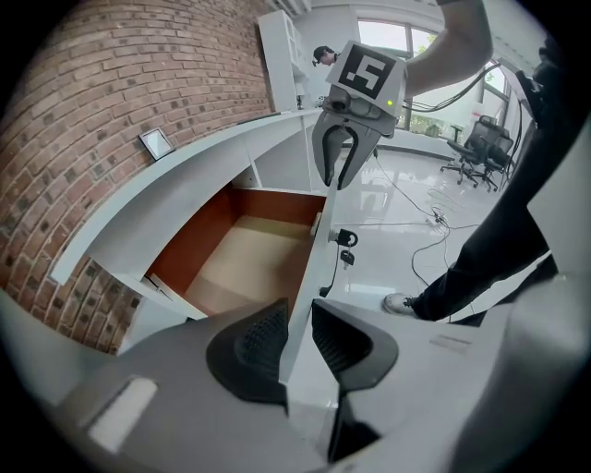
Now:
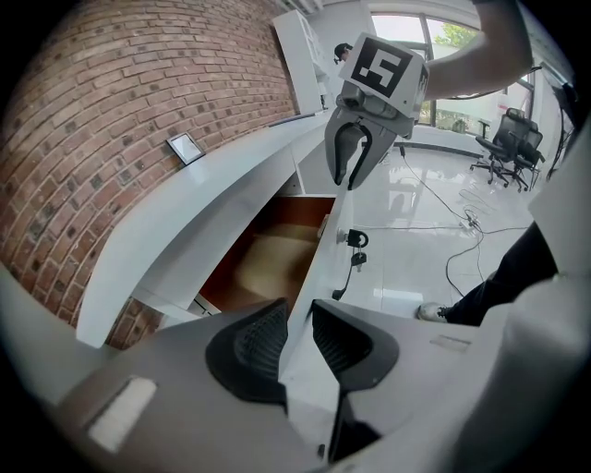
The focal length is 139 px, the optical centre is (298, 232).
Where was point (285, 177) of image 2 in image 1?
[238, 171]
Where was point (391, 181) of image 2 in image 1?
[363, 182]
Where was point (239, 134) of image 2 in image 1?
[211, 130]
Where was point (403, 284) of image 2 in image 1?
[371, 277]
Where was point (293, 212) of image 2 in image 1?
[252, 205]
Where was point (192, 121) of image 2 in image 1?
[165, 117]
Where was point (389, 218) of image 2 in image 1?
[360, 217]
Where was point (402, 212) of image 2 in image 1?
[373, 211]
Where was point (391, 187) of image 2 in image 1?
[363, 187]
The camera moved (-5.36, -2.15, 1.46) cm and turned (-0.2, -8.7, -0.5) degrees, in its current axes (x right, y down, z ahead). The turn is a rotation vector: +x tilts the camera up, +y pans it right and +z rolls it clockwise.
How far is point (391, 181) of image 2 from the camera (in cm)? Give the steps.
Match in image 1: (363, 182)
Lens distortion: too large to triangulate
Depth by eye ≈ 124.3 cm
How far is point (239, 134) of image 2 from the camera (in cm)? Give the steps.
Match in image 1: (211, 130)
Lens distortion: too large to triangulate
Depth by eye ≈ 69.5 cm
